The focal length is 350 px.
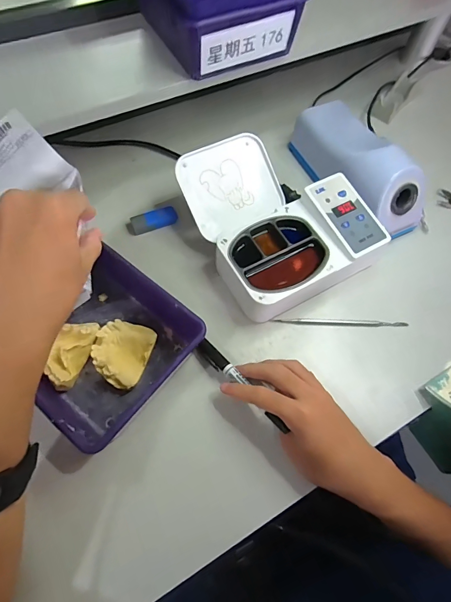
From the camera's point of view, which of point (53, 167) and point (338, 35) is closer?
point (53, 167)

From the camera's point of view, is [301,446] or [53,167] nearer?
[53,167]

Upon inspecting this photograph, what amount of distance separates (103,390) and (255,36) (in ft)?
1.377

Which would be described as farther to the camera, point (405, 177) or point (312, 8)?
point (312, 8)

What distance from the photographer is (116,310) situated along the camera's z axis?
0.417m

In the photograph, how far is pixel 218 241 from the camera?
411 mm

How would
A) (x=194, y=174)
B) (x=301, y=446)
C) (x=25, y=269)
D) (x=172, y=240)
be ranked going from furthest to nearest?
(x=172, y=240) → (x=194, y=174) → (x=301, y=446) → (x=25, y=269)

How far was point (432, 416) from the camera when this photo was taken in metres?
0.399

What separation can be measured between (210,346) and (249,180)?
0.222m

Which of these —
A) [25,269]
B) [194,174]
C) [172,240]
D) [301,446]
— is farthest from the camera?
[172,240]

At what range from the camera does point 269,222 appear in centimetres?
42.4

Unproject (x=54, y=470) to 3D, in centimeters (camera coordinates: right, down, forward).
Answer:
(-16.8, 16.6, 34.1)

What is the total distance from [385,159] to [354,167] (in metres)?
0.037

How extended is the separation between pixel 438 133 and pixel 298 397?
3.630 feet

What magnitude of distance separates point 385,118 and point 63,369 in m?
0.641

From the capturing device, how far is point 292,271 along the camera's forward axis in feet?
1.360

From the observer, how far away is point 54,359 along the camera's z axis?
0.366 metres

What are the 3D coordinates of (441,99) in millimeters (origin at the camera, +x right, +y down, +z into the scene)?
(610, -568, 986)

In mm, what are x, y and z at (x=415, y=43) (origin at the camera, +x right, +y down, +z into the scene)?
(363, -491, 667)

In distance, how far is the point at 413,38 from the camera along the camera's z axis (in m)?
0.665

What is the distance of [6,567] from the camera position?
0.257 meters

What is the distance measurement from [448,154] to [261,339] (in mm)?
1079

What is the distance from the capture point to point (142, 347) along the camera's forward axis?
1.246 feet
